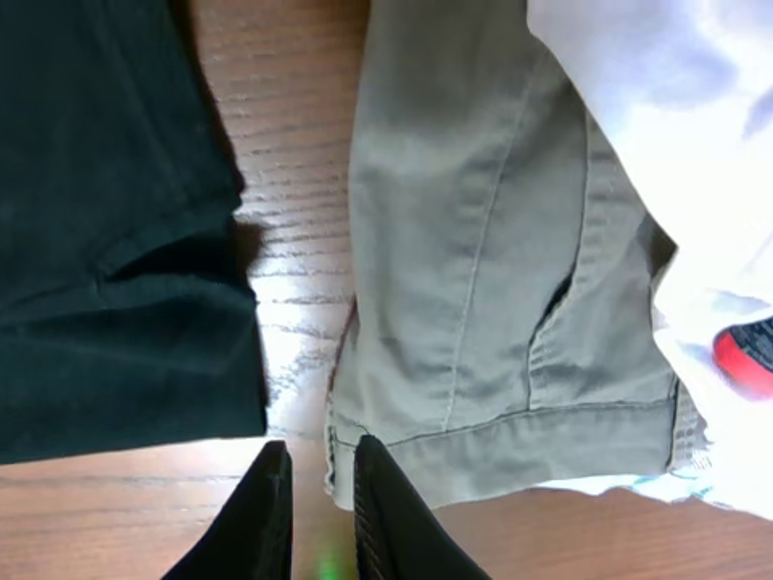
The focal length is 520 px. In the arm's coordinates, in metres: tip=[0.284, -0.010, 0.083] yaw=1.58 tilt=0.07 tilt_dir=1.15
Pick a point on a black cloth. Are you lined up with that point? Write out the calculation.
Black cloth: pixel (31, 300)
Going straight down, the gripper lands at: (301, 263)
Gap right in the picture ~ -0.096 m
Gap up in the picture ~ -0.013 m
Picture right, in the arm's axes = (cos(yaw), sin(yaw)) = (cos(1.58), sin(1.58)) = (-0.009, 1.000)
Picture up, in the arm's axes = (-sin(yaw), cos(yaw)) = (-1.000, -0.009)
Move = gap right * picture right + gap up * picture up = -0.096 * (-0.009, 1.000) + (-0.013) * (-1.000, -0.009) = (0.014, -0.096) m
New position = tip + move = (0.284, -0.010) + (0.014, -0.096) = (0.298, -0.106) m
Length of the move = sqrt(0.014**2 + (-0.096)**2) = 0.097 m
Lined up (within 0.02 m)? 0.097 >= 0.02, so no
